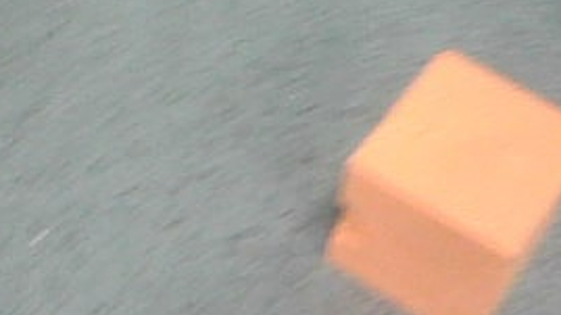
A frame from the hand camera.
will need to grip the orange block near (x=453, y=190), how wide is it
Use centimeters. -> It measures about 6.1 cm.
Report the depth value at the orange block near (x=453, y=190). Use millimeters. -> I'd say 315 mm.
